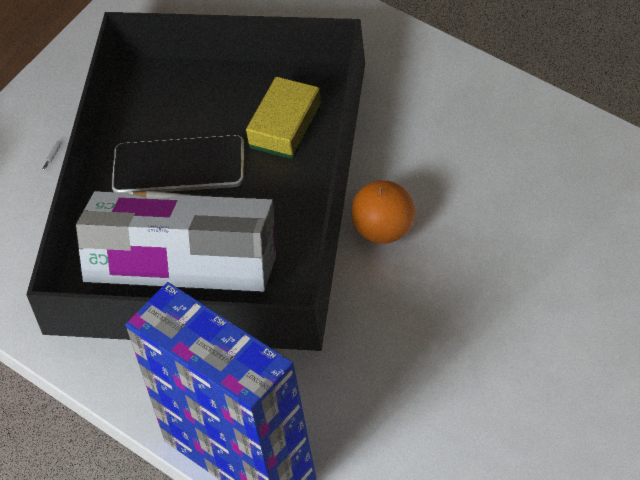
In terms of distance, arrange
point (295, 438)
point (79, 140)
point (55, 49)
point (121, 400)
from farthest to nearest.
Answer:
point (55, 49) → point (79, 140) → point (121, 400) → point (295, 438)

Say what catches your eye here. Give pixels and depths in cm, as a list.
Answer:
- phone (179, 164): 192.6 cm
- box (220, 391): 151.1 cm

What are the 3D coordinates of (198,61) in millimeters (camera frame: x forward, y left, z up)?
(2029, 144, 211)

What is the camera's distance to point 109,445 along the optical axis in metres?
2.50

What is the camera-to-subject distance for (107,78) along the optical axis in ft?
6.56

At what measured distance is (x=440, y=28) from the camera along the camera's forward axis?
2927 mm

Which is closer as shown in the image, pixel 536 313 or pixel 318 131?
pixel 536 313

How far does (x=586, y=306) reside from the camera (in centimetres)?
177.5

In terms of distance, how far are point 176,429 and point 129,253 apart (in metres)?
0.21

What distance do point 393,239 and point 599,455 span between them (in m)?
0.32

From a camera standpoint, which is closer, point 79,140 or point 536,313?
point 536,313

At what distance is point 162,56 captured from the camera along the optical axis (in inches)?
80.11

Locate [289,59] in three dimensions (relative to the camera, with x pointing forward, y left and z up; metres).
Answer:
(2.010, 0.036, 0.212)

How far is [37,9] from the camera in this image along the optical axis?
2.03m

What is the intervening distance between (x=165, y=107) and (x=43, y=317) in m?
0.33

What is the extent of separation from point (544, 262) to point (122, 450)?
2.960 feet

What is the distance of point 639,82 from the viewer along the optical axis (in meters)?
2.81

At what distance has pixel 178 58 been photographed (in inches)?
80.08
